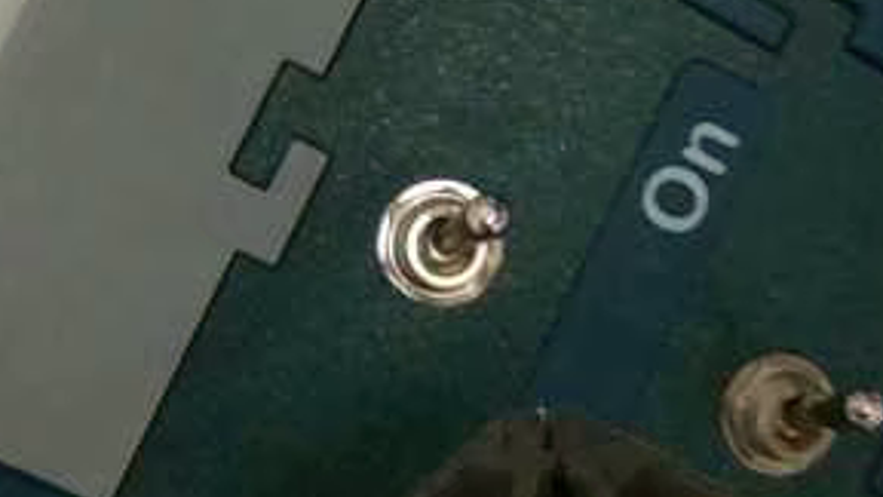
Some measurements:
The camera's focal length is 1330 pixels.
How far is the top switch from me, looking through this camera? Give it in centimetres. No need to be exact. 18
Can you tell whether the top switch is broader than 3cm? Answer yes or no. no
